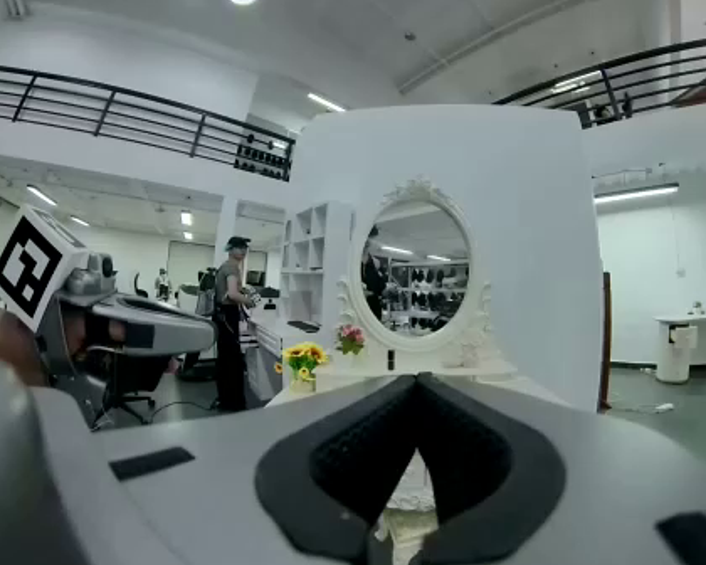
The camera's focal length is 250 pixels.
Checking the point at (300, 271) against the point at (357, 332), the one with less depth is the point at (357, 332).
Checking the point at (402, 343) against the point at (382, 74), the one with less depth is the point at (402, 343).
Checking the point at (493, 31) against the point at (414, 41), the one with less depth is the point at (493, 31).
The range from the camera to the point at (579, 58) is 2.5 meters.
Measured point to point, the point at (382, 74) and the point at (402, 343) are 6.0 meters apart.
